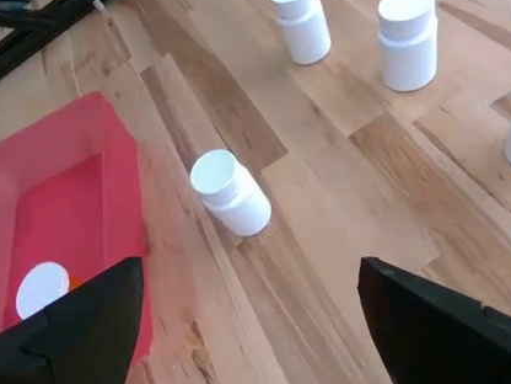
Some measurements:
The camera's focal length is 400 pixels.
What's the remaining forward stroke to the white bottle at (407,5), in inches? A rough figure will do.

8 in

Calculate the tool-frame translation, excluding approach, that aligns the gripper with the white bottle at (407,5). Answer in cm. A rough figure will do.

right by 12 cm; up by 9 cm

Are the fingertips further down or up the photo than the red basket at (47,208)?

down

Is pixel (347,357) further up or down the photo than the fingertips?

down

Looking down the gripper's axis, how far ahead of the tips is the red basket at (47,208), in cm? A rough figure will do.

32 cm

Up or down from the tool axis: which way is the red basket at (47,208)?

down

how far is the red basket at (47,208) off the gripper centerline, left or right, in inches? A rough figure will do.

left by 8 in

